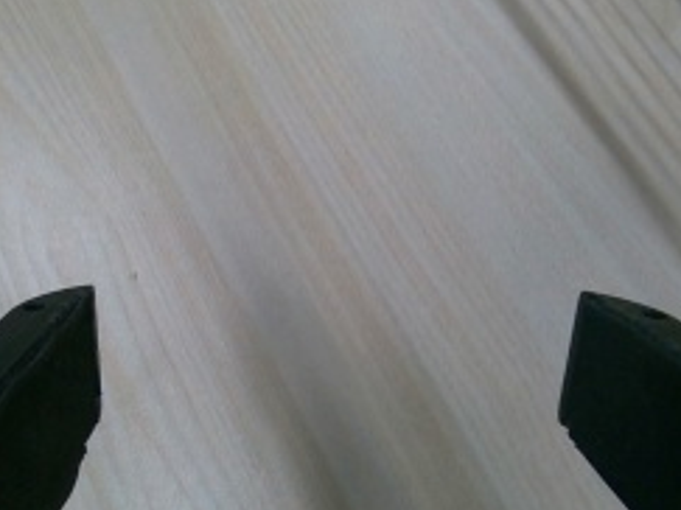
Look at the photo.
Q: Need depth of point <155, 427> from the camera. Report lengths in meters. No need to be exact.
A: 0.15 m
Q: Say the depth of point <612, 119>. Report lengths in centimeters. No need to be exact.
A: 16 cm
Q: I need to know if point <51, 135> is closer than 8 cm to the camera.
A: No
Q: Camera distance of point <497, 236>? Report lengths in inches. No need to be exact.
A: 6 in
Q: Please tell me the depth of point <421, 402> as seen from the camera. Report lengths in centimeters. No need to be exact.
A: 15 cm
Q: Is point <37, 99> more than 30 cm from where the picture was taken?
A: No
